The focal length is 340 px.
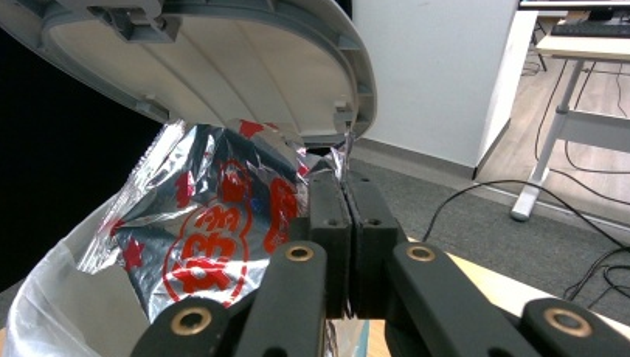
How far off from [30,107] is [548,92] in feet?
10.466

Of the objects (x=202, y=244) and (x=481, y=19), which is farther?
(x=481, y=19)

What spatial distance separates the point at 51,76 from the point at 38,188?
1.001 feet

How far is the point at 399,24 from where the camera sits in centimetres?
156.5

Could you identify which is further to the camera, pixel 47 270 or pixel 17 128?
pixel 17 128

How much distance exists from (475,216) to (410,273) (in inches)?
63.01

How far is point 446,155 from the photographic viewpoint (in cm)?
178.3

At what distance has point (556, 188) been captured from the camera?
1629 mm

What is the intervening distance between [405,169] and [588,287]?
92.3 cm

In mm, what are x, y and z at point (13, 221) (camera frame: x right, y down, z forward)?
(-821, 116, 897)

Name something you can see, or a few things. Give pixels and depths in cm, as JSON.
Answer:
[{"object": "wrapper", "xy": [214, 219], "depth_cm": 12.3}, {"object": "lid", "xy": [214, 47], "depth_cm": 17.5}]

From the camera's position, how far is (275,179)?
0.131 metres

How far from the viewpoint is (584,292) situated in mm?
1148

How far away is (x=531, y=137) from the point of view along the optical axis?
2.076 m

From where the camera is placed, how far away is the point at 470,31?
143.0 centimetres

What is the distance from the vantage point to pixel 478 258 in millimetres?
1294

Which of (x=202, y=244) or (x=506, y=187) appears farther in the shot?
(x=506, y=187)

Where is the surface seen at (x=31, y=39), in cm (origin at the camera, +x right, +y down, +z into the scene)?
(-14.7, -7.2, 17.2)
